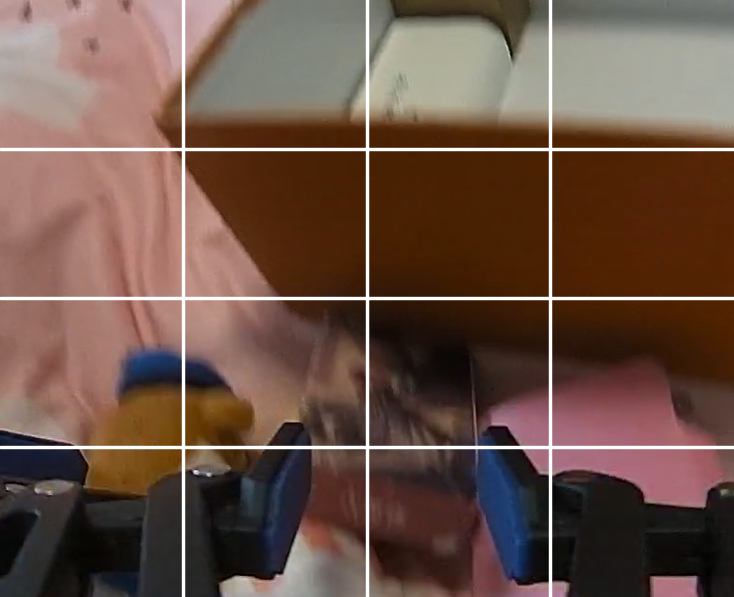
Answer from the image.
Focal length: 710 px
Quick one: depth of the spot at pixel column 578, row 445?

Roughly 214 millimetres.

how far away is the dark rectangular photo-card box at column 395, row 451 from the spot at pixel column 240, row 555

Roughly 119 millimetres.

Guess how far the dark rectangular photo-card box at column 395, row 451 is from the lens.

Roughly 209 millimetres.

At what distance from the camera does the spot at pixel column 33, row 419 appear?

Roughly 271 millimetres.

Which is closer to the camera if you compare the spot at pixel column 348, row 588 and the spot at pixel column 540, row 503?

The spot at pixel column 540, row 503.

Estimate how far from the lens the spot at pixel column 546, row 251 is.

Roughly 201 millimetres.

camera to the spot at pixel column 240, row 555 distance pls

Roughly 93 millimetres.

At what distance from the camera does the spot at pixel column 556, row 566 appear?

Roughly 93 millimetres.

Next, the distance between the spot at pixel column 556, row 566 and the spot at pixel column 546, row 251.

Roughly 122 millimetres.

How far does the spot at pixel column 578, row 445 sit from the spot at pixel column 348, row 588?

Roughly 82 millimetres.

